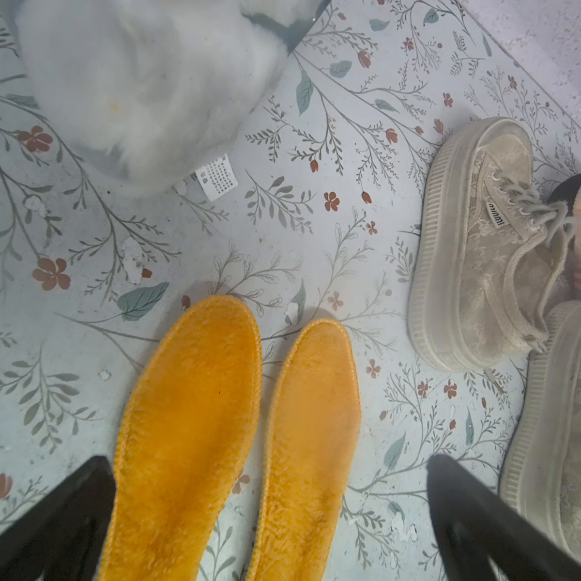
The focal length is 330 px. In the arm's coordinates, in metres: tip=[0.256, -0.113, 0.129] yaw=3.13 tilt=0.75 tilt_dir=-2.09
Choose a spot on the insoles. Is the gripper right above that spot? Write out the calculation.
Insoles: at (188, 427)
Going straight down, the gripper lands at: (202, 408)
Gap right in the image ≈ -0.007 m
Gap up in the image ≈ -0.009 m
Image right, in the arm's axes = (cos(yaw), sin(yaw)) = (cos(3.13), sin(3.13)) = (-1.000, 0.012)
Image up, in the arm's axes = (-sin(yaw), cos(yaw)) = (-0.012, -1.000)
Move = gap right × image right + gap up × image up = -0.007 × (-1.000, 0.012) + (-0.009) × (-0.012, -1.000) = (0.007, 0.009) m
Target = tip + move = (0.256, -0.113) + (0.007, 0.009) = (0.263, -0.104) m
Distance to move = √(0.007² + 0.009²) = 0.011 m
Lined up (within 0.02 m)? 0.011 < 0.02, so yes
